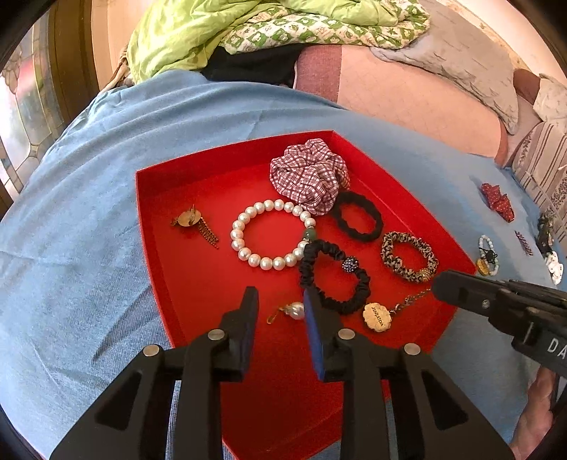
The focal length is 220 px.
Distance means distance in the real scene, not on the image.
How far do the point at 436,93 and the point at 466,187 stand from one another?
0.32m

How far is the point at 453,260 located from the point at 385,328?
0.11 m

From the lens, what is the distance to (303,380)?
113 mm

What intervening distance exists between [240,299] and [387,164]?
28.3 centimetres

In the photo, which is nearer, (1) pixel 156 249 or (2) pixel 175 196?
(1) pixel 156 249

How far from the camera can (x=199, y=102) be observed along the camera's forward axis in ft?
1.02

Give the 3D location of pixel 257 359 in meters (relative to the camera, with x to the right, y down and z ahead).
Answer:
(-0.016, 0.076, 0.119)

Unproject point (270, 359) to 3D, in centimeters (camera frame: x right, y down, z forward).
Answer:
(-0.7, 7.6, 11.9)

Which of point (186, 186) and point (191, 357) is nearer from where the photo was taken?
point (191, 357)

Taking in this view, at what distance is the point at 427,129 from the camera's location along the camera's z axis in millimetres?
454

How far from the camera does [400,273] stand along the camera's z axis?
16.3cm

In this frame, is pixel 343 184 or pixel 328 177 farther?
pixel 343 184

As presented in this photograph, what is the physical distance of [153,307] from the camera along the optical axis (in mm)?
128

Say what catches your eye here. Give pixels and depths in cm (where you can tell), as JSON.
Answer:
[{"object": "checked scrunchie", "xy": [306, 175], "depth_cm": 18.4}, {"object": "gold pendant", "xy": [483, 267]}, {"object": "gold earring", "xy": [193, 223], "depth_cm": 16.5}, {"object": "red dotted bow", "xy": [498, 201]}, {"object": "leopard scrunchie", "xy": [408, 256], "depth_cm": 18.2}, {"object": "chain", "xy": [377, 316]}]

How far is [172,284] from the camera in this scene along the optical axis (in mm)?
139

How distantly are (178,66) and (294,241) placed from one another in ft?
1.68

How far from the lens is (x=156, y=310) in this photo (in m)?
0.13

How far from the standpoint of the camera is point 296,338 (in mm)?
130
